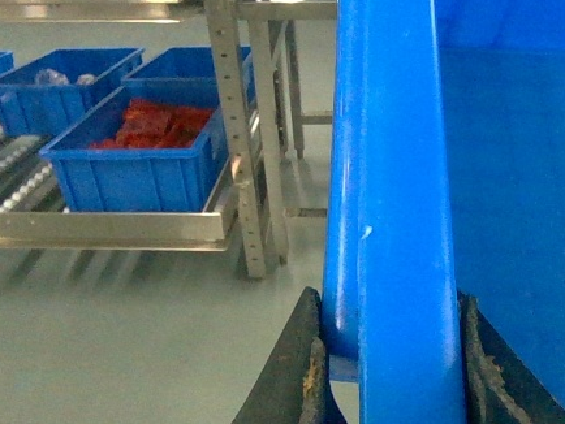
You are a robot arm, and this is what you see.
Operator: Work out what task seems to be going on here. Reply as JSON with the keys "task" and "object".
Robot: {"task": "gripping or handling an object by its edge", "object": "large smooth blue object, possibly a bin"}
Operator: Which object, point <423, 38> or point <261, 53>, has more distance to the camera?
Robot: Point <261, 53>
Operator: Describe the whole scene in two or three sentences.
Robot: A black gripper reaches in from the bottom of the view, around the edge of a large, smooth blue object that fills much of the right side. Behind it, on the left, a metal frame holds open blue bins, one of which contains something red. A plain greenish-grey surface, likely the floor, stretches out below.
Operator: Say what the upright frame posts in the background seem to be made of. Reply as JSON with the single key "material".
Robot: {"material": "metal"}
